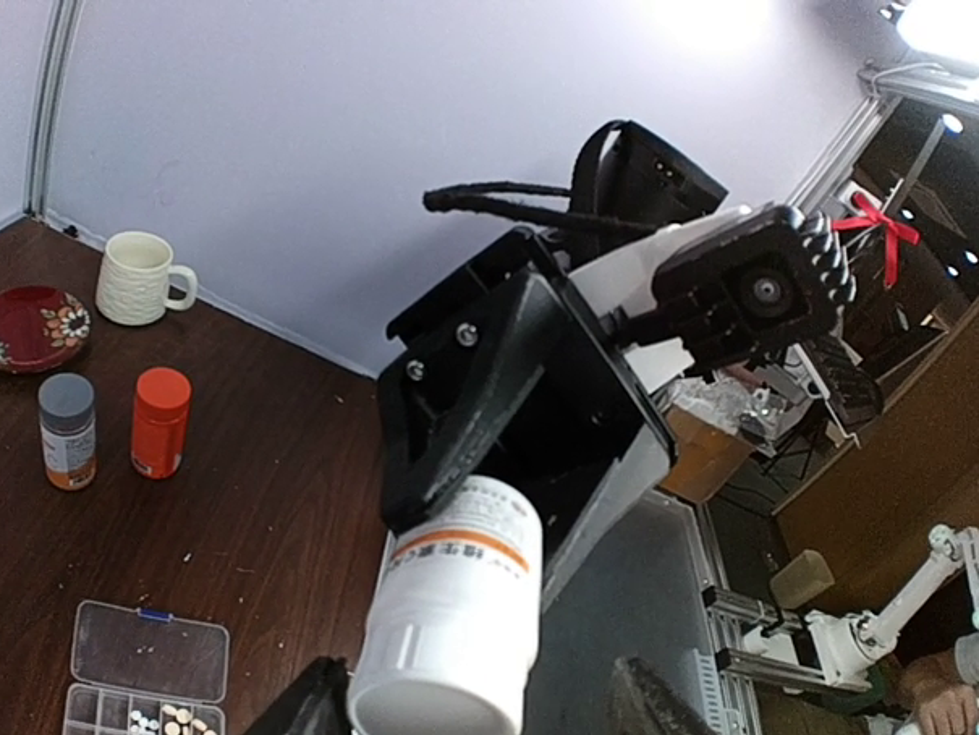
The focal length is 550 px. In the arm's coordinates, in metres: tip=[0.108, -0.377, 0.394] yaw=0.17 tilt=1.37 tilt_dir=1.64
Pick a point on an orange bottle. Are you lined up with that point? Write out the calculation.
Orange bottle: pixel (164, 389)
Going straight down, the gripper lands at: (482, 687)
Error right in the image ≈ -0.186 m
Error up in the image ≈ 0.308 m
Image right, in the arm's axes = (cos(yaw), sin(yaw)) = (cos(0.17), sin(0.17)) = (0.986, 0.169)
Image up, in the arm's axes = (-sin(yaw), cos(yaw)) = (-0.169, 0.986)
Move = error right × image right + error up × image up = -0.186 × (0.986, 0.169) + 0.308 × (-0.169, 0.986) = (-0.235, 0.272) m
New position = tip + move = (0.108, -0.377) + (-0.235, 0.272) = (-0.127, -0.105) m
Length of the move = √((-0.235)² + 0.272²) = 0.359 m
Lined up (within 0.02 m)? 0.359 ≥ 0.02, so no
